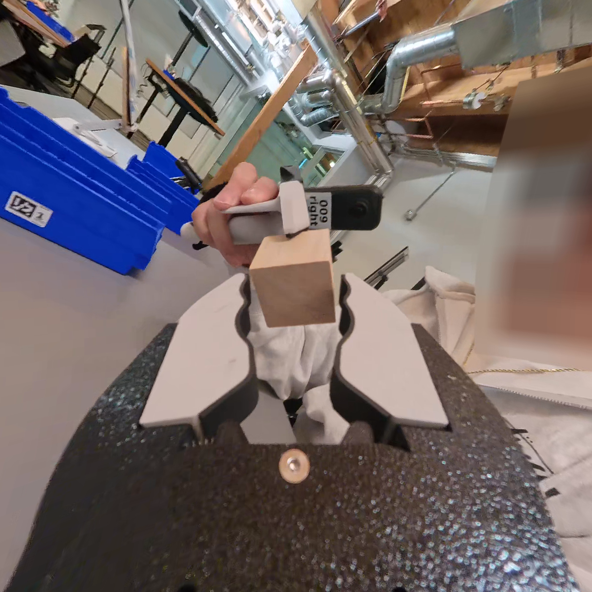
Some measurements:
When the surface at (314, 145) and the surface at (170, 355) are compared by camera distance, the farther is the surface at (314, 145).
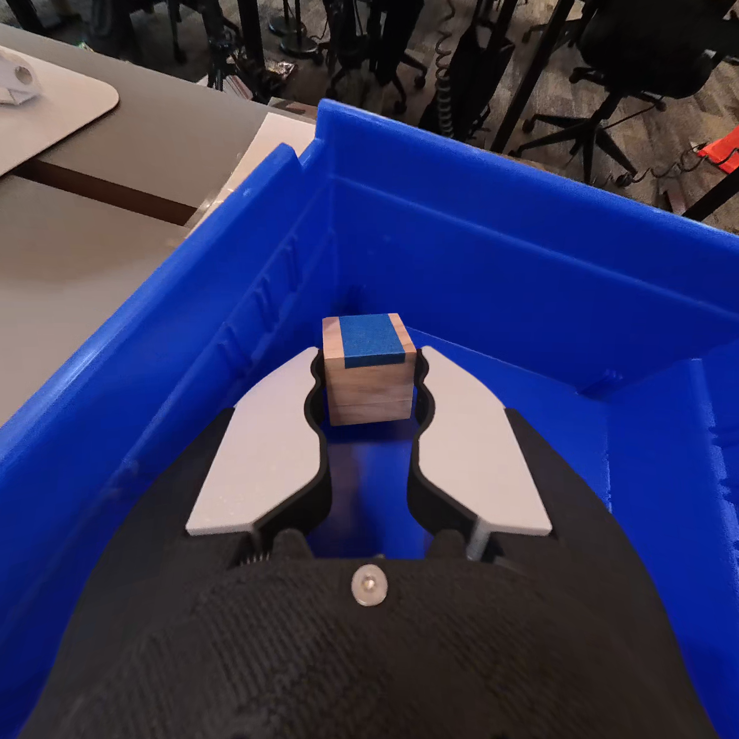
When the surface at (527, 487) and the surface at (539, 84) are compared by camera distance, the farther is the surface at (539, 84).
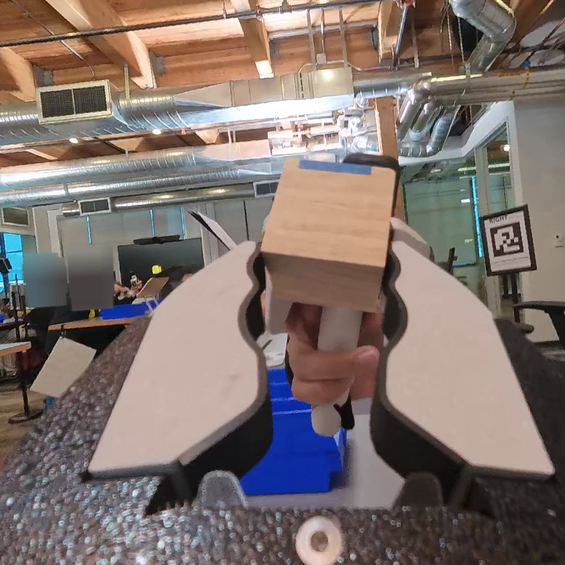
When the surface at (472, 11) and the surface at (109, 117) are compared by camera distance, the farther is the surface at (109, 117).
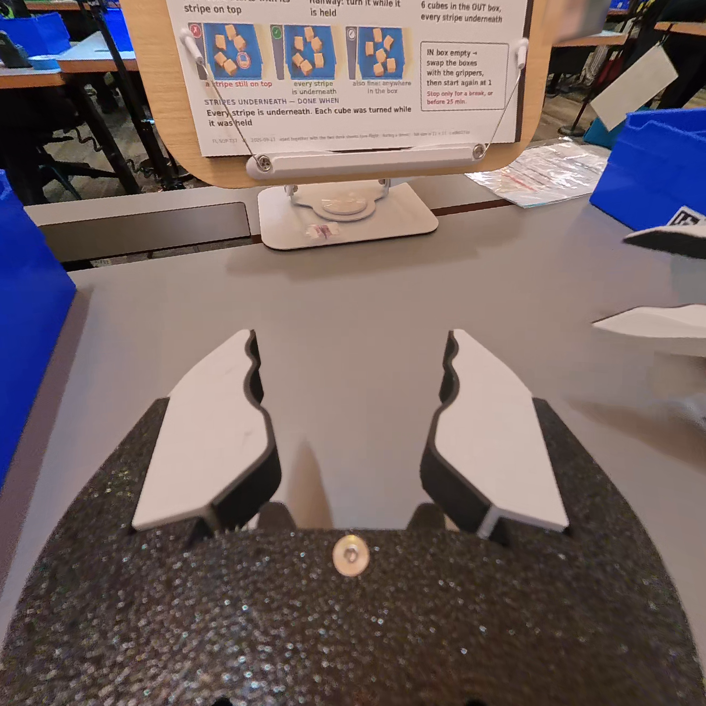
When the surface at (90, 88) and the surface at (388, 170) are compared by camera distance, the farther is the surface at (90, 88).
